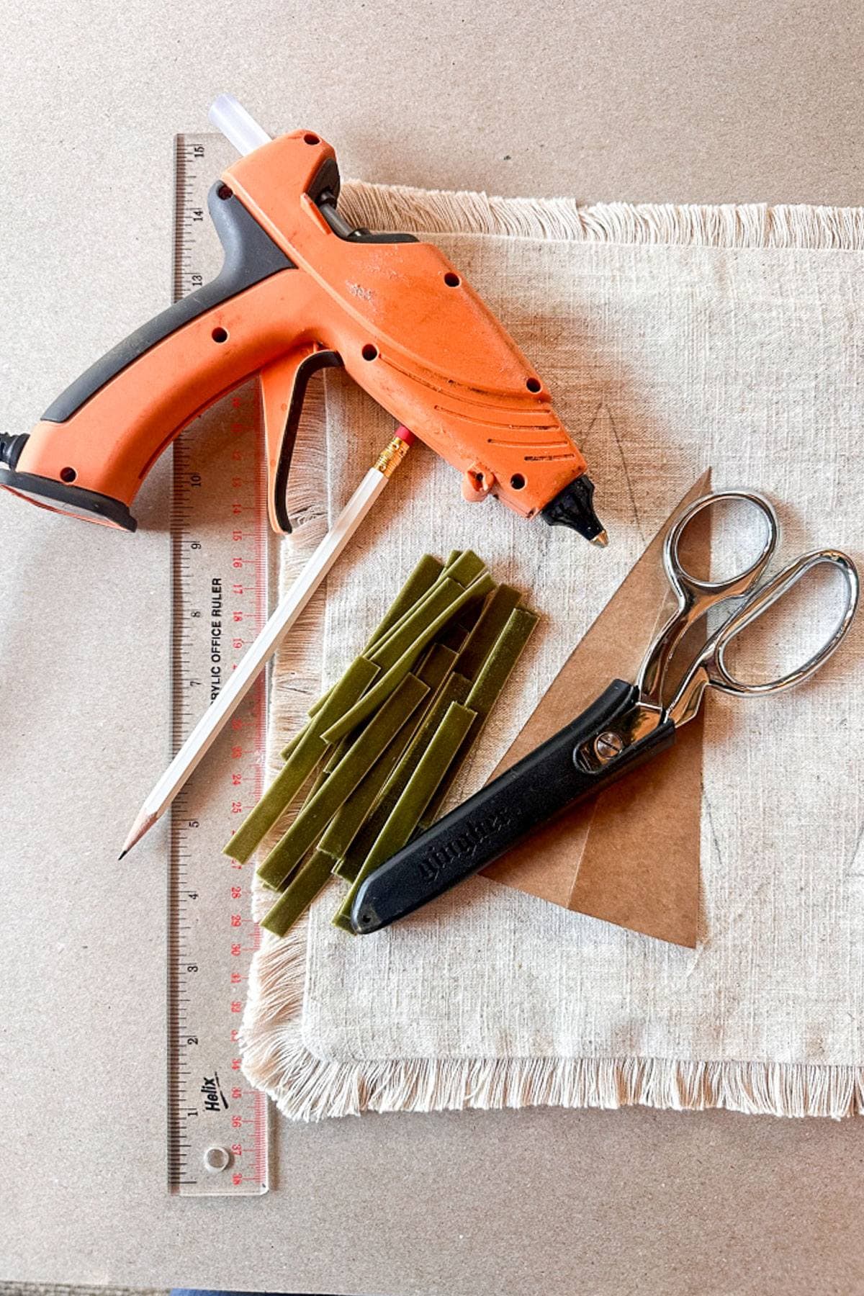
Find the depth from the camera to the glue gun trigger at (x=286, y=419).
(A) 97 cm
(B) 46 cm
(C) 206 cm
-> (B)
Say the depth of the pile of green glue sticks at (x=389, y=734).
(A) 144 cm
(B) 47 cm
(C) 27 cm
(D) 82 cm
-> (B)
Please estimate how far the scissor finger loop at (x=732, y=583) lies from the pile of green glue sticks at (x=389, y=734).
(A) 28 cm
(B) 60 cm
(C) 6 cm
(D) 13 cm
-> (D)
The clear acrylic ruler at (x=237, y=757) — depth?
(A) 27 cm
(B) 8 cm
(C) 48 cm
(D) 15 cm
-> (C)
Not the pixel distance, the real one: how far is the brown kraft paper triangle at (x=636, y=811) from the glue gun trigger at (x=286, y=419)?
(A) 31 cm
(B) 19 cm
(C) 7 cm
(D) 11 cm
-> (B)
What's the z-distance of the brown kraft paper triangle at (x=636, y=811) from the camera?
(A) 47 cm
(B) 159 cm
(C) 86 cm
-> (A)
